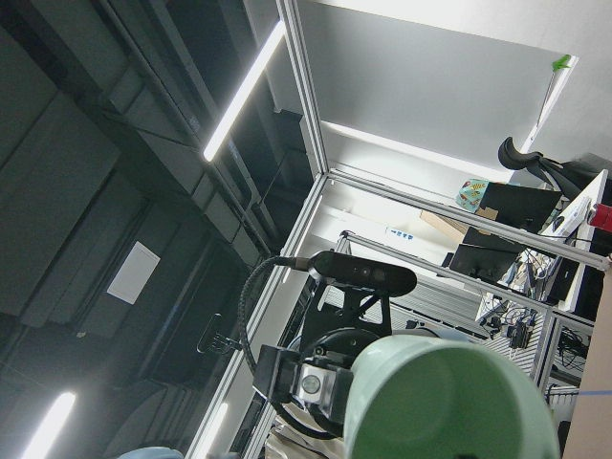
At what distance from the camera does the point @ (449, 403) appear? 0.20m.
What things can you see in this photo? There is a pale green rounded object, a black device with a cable, metal frame bars, dark monitors, a black chair and ceiling lights.
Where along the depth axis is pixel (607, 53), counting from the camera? 2.73m.
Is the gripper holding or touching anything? No gripper fingers are clearly visible, so it's not possible to tell whether anything is being held.
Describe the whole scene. This is a tilted view of an indoor workspace with a high, dark ceiling and pale walls. Metal framing crosses the middle, with equipment and a desk area off to the right. Some things close to the camera are blurry.
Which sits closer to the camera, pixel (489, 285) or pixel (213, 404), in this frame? Pixel (213, 404).
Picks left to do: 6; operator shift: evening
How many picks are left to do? 6 picks
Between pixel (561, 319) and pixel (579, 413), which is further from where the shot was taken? Pixel (561, 319).
